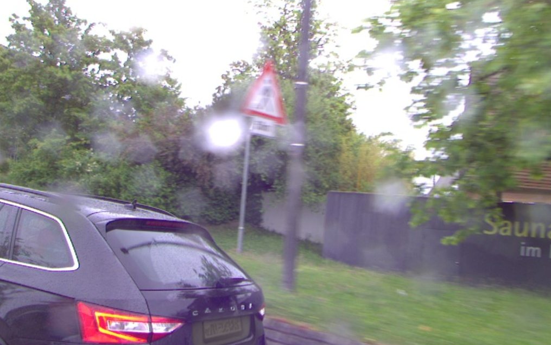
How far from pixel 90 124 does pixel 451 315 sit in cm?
2130

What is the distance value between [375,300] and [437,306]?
0.78 metres

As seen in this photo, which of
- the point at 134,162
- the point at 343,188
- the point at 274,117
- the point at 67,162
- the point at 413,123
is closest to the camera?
the point at 274,117

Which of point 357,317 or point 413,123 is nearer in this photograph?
point 357,317

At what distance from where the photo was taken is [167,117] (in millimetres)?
22145

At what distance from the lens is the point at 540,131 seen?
658cm

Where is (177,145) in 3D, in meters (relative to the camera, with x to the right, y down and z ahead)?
(-3.85, -0.98, 20.89)

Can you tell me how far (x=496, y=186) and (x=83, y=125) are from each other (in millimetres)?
20684

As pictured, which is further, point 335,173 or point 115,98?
point 115,98

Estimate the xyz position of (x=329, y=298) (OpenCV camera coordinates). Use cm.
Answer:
(62, 142, 621)

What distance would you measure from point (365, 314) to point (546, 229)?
15.5m

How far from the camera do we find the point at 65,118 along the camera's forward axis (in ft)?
87.0

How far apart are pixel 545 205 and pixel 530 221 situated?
713 mm

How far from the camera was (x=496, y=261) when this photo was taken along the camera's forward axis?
1933 cm

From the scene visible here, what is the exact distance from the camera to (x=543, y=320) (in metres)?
6.47

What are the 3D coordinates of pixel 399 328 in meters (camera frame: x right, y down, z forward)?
(1.28, 1.57, 5.57)

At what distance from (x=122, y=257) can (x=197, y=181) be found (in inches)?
751

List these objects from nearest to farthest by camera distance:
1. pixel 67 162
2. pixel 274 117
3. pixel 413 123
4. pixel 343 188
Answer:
1. pixel 274 117
2. pixel 413 123
3. pixel 67 162
4. pixel 343 188

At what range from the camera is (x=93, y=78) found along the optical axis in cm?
2696

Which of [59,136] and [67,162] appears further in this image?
[59,136]

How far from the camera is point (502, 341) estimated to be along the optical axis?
513 centimetres

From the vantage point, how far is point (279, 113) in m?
6.74

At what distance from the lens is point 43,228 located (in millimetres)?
2988
